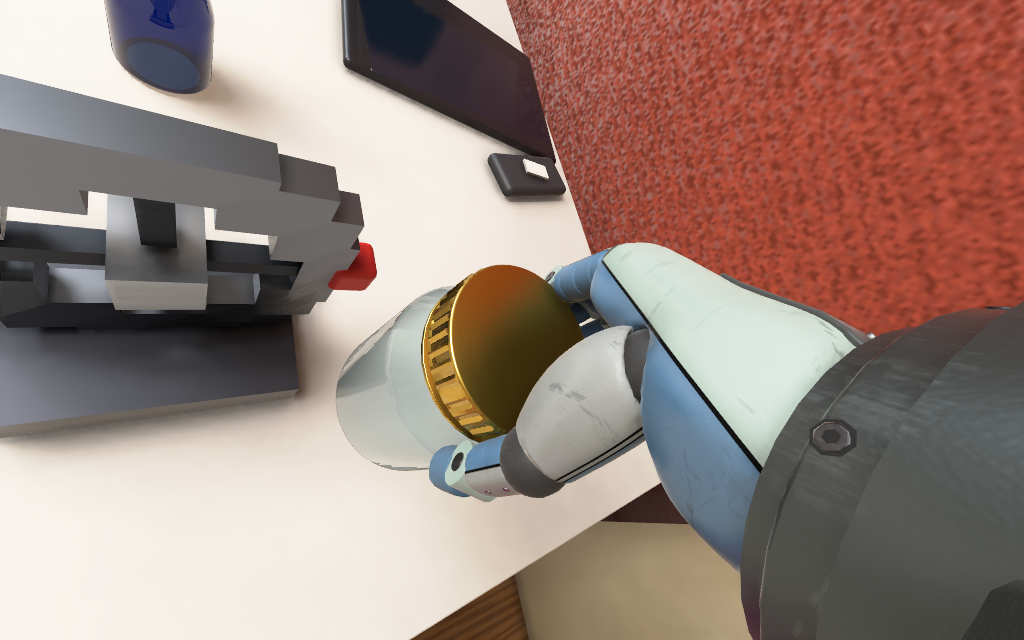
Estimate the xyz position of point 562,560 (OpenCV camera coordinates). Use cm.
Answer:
(12.8, 61.1, 95.2)

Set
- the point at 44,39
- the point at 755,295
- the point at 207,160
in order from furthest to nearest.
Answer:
1. the point at 44,39
2. the point at 207,160
3. the point at 755,295

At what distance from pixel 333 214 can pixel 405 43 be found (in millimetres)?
418

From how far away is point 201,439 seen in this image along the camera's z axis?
218 mm

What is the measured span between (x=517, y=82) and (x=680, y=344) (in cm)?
63.9

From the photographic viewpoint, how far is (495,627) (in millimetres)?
1006

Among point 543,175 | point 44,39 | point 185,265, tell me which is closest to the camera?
point 185,265

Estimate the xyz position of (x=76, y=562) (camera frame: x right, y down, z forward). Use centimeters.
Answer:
(-20.4, 11.4, 17.6)

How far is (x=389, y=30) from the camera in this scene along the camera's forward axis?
43.6 centimetres

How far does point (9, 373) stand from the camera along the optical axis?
166mm

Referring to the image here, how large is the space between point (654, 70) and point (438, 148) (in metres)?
0.35

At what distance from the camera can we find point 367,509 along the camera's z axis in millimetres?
258

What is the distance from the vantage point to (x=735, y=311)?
0.207 feet

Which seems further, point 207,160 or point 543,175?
point 543,175

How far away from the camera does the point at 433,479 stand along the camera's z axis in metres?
0.12

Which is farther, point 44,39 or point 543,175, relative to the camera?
point 543,175

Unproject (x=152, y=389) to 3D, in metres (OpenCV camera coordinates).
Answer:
(-0.184, 0.036, 0.192)

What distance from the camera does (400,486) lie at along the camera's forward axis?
27.7cm

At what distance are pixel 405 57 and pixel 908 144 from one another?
1.729 ft

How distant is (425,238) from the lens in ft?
1.23

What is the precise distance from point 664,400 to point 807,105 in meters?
0.53

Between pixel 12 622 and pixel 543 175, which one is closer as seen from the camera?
pixel 12 622

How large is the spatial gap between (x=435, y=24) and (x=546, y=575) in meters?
1.20
